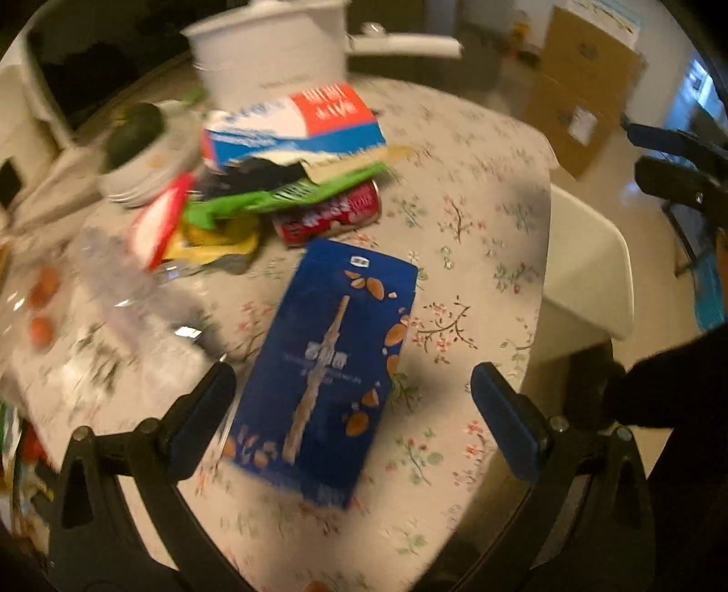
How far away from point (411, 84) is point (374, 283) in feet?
1.410

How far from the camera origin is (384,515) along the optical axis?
0.467ft

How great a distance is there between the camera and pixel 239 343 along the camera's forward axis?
0.665 feet

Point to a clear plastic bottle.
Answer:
[123, 283]

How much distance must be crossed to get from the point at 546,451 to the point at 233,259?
0.774 feet

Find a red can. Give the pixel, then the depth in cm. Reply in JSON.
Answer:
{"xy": [330, 214], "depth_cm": 20.9}

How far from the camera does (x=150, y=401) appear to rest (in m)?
0.175

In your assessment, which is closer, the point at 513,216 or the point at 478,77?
the point at 513,216

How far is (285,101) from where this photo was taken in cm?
17.8

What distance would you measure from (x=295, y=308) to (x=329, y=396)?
0.208 ft

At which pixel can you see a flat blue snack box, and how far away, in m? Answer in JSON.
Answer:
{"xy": [330, 360], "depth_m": 0.169}

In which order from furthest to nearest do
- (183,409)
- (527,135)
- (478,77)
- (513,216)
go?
1. (478,77)
2. (527,135)
3. (513,216)
4. (183,409)

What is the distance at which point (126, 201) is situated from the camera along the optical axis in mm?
258

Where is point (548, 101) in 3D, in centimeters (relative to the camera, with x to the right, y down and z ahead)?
(70.5, -66.8, 64.9)

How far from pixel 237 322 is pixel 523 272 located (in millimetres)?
255

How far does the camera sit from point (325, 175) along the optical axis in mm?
184

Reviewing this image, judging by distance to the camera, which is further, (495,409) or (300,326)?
(300,326)

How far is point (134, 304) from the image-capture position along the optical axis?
0.217 metres

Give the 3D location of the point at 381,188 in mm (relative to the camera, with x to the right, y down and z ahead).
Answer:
(30, -100, 271)

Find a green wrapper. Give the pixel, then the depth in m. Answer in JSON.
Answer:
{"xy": [282, 196], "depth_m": 0.177}

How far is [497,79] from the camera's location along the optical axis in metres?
0.863
